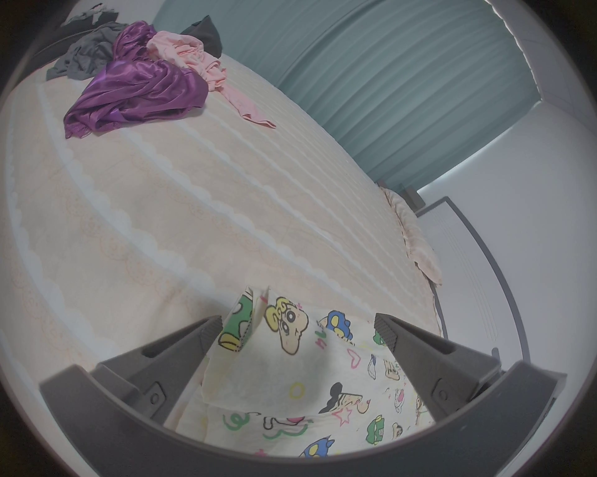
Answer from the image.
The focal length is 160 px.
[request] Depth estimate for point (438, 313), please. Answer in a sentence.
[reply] Point (438, 313) is at a depth of 703 millimeters.
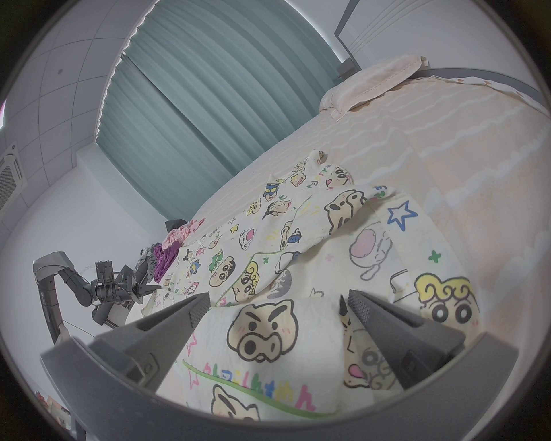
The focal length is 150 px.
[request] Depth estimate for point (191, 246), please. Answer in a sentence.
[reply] Point (191, 246) is at a depth of 444 millimeters.
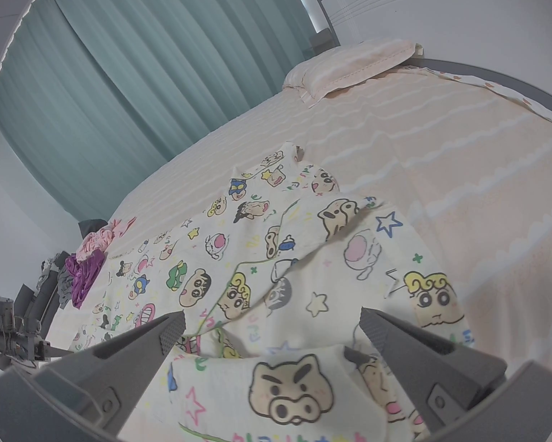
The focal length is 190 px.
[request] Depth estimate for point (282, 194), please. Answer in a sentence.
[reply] Point (282, 194) is at a depth of 257 millimeters.
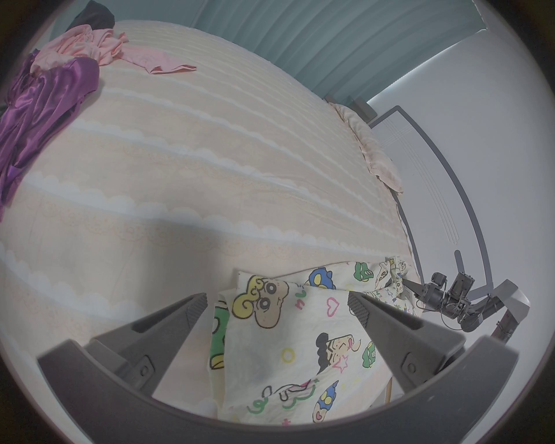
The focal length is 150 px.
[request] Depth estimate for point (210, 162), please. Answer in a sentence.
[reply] Point (210, 162) is at a depth of 148 millimeters.
